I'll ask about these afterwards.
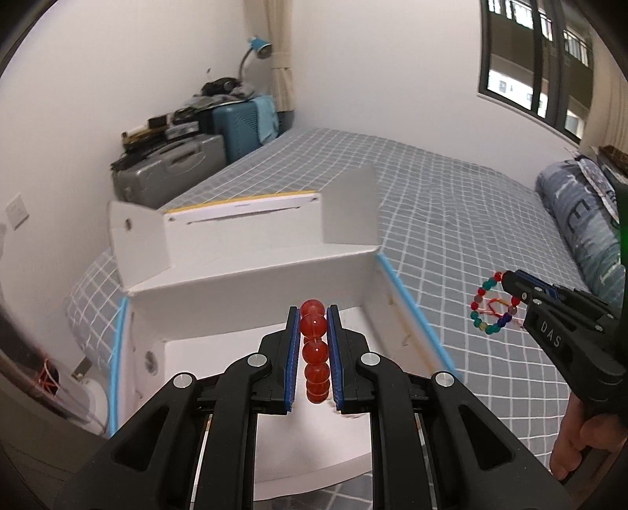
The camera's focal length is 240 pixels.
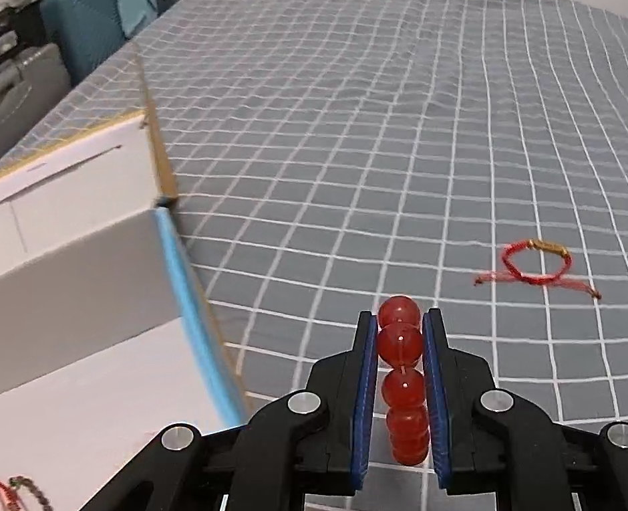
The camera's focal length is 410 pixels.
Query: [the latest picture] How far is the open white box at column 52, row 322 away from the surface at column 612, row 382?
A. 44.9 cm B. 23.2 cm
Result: A
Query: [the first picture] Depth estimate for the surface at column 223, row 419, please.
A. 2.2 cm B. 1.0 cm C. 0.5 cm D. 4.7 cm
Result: D
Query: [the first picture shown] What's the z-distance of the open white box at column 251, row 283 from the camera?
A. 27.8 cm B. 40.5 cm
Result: A
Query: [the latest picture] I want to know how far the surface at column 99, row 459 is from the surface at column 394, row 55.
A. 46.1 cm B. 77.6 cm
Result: B
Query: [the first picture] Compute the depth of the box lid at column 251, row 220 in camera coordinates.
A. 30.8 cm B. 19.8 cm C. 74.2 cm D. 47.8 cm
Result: D
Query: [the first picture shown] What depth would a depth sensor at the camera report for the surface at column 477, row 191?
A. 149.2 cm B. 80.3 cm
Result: B
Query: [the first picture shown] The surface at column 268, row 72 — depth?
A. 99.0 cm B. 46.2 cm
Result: A
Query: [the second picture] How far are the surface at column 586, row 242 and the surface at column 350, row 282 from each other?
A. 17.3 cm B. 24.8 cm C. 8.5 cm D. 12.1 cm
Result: B
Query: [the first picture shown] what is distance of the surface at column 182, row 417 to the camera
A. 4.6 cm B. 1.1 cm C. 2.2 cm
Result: A
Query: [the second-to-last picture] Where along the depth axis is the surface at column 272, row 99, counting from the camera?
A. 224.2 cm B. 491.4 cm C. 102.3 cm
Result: C
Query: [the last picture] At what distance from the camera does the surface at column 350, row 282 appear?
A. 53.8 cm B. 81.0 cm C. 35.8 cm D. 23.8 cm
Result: C
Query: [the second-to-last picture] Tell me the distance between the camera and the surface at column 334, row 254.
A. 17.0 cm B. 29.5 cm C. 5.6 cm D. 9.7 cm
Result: B
